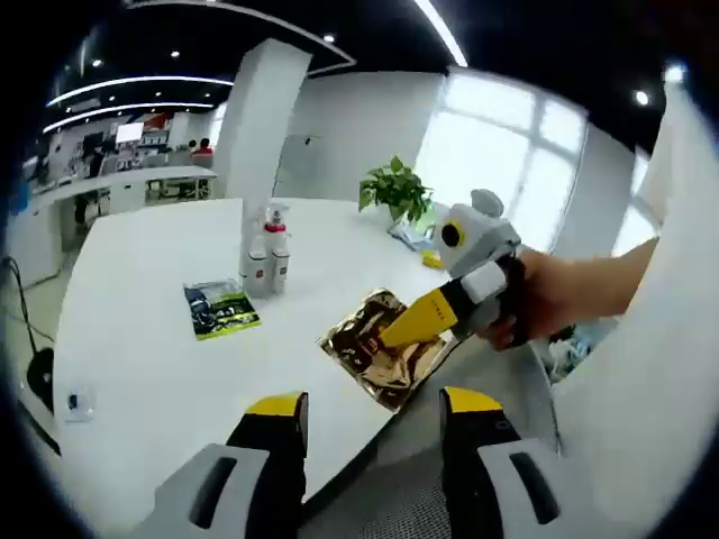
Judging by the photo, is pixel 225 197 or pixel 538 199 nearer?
pixel 538 199

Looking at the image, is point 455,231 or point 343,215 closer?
point 455,231

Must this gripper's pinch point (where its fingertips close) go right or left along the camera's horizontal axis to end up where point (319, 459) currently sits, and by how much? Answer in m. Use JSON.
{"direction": "left", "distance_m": 0.052}

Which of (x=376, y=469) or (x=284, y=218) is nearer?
(x=376, y=469)

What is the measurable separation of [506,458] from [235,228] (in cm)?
83.0

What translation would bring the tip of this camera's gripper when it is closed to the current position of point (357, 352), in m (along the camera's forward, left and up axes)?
(0.006, 0.004, 0.012)

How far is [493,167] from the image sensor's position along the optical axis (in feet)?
6.69

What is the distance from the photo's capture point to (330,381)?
30.8cm

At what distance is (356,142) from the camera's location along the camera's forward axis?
2.65m

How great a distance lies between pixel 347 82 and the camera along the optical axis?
8.069 feet

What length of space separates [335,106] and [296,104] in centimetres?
88.2

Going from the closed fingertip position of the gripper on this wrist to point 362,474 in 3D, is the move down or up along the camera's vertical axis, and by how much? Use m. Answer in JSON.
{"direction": "down", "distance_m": 0.155}

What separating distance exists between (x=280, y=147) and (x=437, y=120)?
1.94 meters

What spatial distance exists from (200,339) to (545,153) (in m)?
2.89

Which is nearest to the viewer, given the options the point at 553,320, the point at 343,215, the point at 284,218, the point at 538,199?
the point at 553,320

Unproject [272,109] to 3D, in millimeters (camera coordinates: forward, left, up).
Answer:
(2072, 1161, 2076)

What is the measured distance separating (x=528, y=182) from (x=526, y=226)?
1.544 feet

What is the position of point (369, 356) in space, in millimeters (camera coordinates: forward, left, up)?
(132, 1, -41)

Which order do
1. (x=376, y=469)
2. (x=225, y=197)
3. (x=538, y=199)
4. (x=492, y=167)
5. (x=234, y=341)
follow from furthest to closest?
(x=225, y=197) → (x=492, y=167) → (x=538, y=199) → (x=234, y=341) → (x=376, y=469)

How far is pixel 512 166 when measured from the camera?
1925 millimetres

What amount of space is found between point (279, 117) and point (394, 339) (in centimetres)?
313.0

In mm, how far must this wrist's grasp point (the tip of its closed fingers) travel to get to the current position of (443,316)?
58

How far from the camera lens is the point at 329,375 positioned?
0.32 m

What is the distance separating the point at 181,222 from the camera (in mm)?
606

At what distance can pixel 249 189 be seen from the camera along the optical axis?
249.1cm

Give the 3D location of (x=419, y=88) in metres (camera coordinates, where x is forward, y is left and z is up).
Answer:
(2.081, -0.592, 2.358)

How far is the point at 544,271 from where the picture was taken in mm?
165
